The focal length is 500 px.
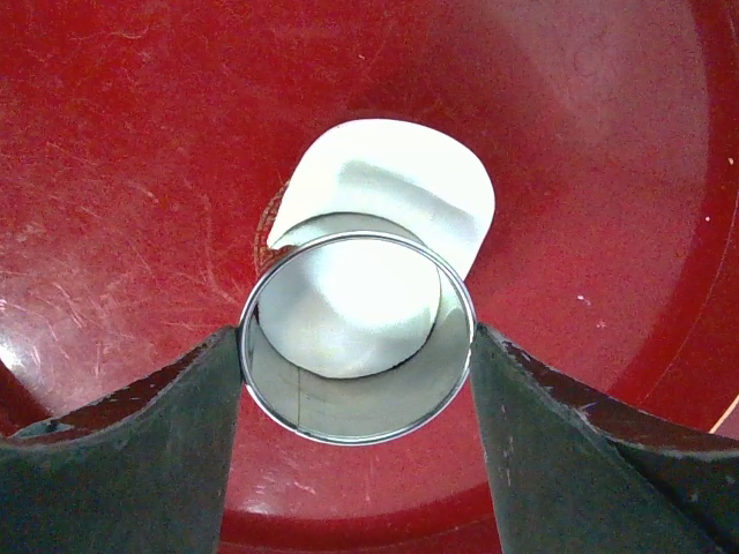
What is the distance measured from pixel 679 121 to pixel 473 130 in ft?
0.230

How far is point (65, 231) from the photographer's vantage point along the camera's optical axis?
6.06 inches

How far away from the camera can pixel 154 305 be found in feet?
0.548

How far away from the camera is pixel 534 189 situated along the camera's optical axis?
0.554 ft

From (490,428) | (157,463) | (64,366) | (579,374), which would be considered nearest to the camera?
(157,463)

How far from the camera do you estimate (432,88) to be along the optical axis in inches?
6.01

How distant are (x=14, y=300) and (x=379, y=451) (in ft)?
0.474

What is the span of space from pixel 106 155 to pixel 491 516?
20.9cm

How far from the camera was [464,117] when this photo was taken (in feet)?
0.515

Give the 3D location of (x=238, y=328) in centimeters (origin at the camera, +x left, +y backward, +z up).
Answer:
(3.7, -13.8, -1.4)

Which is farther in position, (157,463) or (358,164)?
(358,164)

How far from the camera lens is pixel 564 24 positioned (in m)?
0.150

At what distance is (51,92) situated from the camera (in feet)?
0.456

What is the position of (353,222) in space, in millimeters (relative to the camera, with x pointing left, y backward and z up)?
(5, -149, 16)

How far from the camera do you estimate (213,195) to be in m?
0.156

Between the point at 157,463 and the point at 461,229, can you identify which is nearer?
the point at 157,463

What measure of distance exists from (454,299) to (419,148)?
0.154 ft

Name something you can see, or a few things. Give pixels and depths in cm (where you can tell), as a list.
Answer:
- round red plate (73, 173): 14.8 cm
- shiny metal ring cutter (349, 404)
